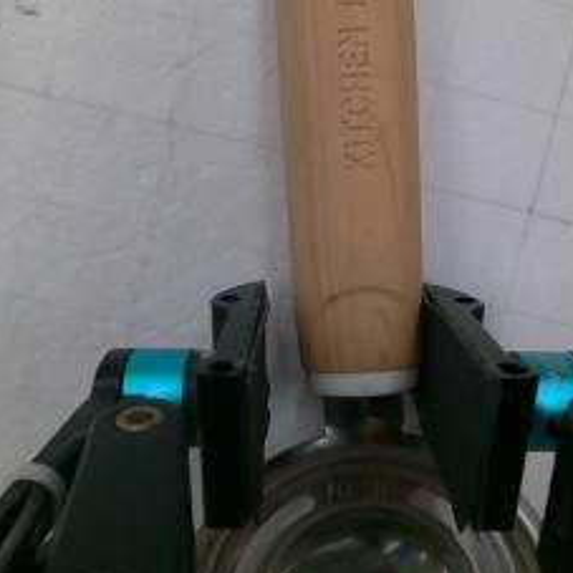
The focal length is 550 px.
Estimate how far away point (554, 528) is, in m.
0.066
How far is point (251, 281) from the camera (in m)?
0.108
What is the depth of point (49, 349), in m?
0.108
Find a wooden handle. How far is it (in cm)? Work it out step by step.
Pixel: (344, 39)
Edges: (288, 199), (416, 193)
Span in the image = sqrt((416 - 288)**2 + (199 - 193)**2) = 128 px
Physical span ~ 2.1 cm
Distance = focal length * physical span / span in the image = 550 * 2.1 / 128 = 9.0 cm
